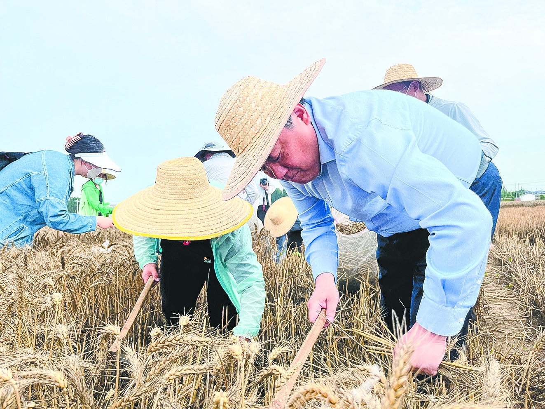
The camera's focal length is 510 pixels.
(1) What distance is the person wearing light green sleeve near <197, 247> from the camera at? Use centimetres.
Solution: 191.7
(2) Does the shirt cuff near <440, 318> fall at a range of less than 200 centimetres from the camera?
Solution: yep
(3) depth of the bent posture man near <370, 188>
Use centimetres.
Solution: 116.3
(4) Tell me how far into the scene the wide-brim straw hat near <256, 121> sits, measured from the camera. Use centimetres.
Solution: 122.2
